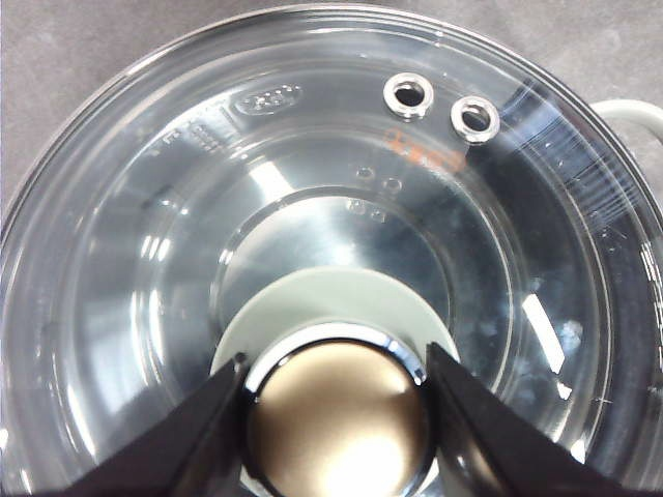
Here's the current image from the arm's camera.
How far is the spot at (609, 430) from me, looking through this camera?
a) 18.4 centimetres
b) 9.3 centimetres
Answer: a
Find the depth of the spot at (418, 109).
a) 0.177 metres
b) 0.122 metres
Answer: a
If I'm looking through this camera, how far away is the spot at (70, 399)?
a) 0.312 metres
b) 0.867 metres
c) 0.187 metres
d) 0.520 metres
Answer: c
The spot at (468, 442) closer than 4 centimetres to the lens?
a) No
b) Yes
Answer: a
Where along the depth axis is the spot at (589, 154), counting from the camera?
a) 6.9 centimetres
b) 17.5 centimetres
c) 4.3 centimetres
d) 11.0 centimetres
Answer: b
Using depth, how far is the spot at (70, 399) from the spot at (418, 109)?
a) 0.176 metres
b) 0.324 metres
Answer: a
